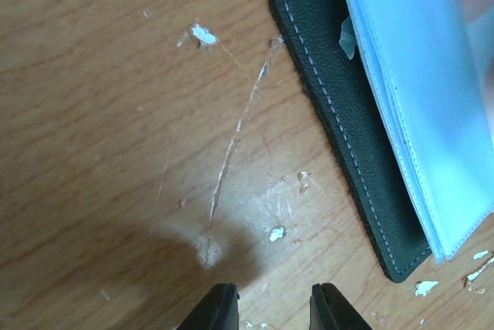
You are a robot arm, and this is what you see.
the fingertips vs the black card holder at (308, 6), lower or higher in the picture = lower
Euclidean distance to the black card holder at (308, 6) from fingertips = 8 cm
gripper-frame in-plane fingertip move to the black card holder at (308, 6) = right: 1 cm, up: 7 cm
